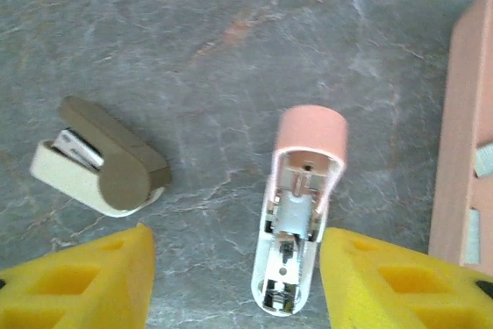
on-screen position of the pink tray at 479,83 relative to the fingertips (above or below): Above.
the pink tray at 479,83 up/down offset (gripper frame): Up by 30 millimeters.
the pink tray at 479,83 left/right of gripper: Right.
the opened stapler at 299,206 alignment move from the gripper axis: Right by 27 millimeters, down by 27 millimeters.
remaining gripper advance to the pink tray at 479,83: 43 millimeters.
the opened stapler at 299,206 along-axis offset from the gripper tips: 47 millimeters.
